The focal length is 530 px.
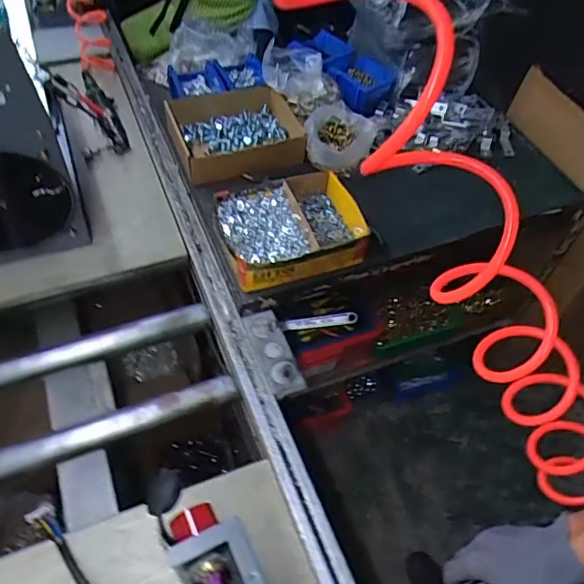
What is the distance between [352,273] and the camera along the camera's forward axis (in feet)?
3.11

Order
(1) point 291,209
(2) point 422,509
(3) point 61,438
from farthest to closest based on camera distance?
(2) point 422,509 > (1) point 291,209 > (3) point 61,438

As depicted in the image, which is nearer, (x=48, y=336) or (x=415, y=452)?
(x=48, y=336)

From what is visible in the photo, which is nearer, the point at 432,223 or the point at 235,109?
the point at 432,223

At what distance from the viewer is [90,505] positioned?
906 mm

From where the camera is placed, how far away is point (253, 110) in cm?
120.1

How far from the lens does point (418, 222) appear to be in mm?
1029

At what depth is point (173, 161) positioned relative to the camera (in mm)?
1103

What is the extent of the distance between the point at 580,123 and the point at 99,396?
3.527ft

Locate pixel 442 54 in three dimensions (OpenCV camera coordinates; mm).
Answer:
(76, -119, 267)

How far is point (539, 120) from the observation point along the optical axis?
1.10 m

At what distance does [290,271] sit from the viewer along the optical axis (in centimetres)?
88.6

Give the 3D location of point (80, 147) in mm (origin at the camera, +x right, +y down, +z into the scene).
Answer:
(-431, -293, 1077)

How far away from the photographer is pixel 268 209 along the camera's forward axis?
955mm

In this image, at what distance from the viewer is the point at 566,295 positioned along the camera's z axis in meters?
1.21

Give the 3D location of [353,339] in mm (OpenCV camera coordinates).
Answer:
(140, 108, 1212)

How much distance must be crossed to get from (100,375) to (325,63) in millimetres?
812

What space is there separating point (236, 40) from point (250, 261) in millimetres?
631

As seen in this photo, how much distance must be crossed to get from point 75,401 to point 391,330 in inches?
28.27

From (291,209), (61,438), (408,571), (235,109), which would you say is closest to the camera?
(61,438)

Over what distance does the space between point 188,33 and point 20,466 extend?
0.94 meters

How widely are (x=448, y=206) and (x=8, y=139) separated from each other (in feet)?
2.48

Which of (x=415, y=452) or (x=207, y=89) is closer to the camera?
(x=207, y=89)
